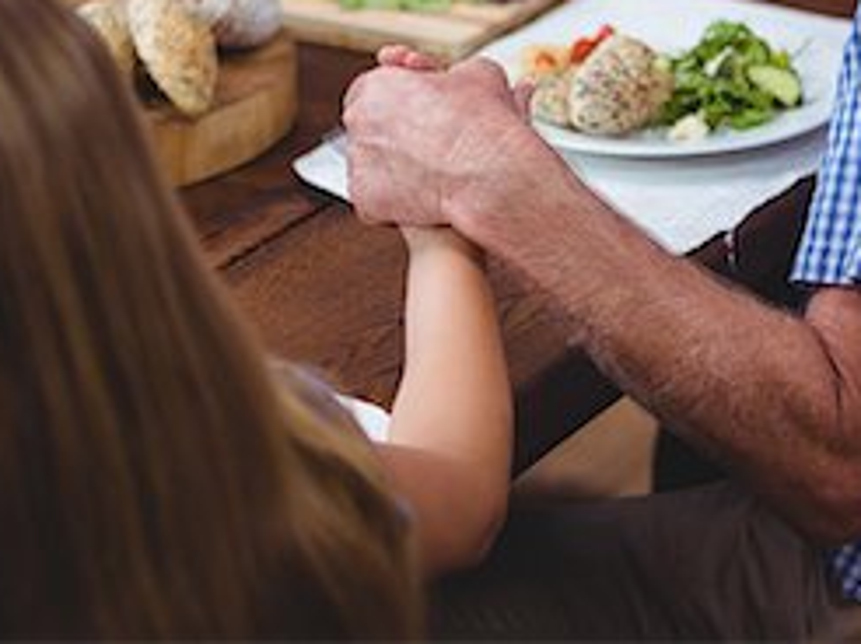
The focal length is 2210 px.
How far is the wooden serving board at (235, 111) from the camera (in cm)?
179.9
